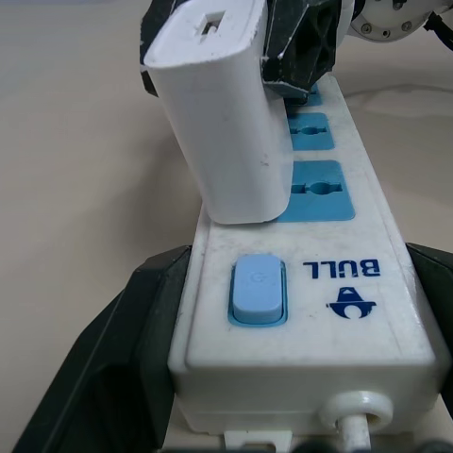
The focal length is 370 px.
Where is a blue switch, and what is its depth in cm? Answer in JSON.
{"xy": [257, 304], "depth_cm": 8.1}
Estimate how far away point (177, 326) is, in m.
0.082
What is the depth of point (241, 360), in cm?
7.5
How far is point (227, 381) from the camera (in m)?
0.077
